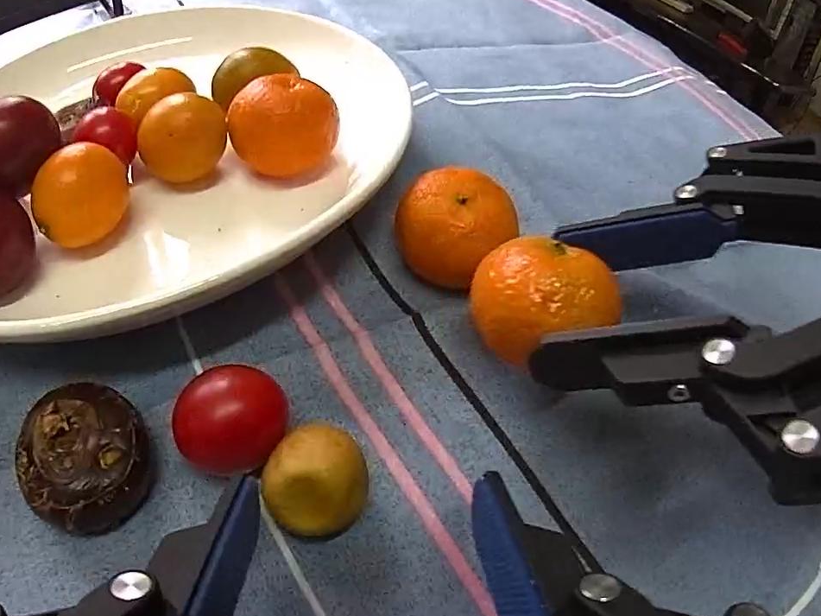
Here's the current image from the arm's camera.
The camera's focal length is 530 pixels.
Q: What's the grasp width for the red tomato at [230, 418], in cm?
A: Roughly 2.8 cm.
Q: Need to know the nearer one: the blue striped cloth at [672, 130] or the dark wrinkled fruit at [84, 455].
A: The dark wrinkled fruit sits closer.
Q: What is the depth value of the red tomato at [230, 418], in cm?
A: 12.7 cm or so.
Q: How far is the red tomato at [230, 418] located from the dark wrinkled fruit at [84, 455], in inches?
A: About 1.6 in apart.
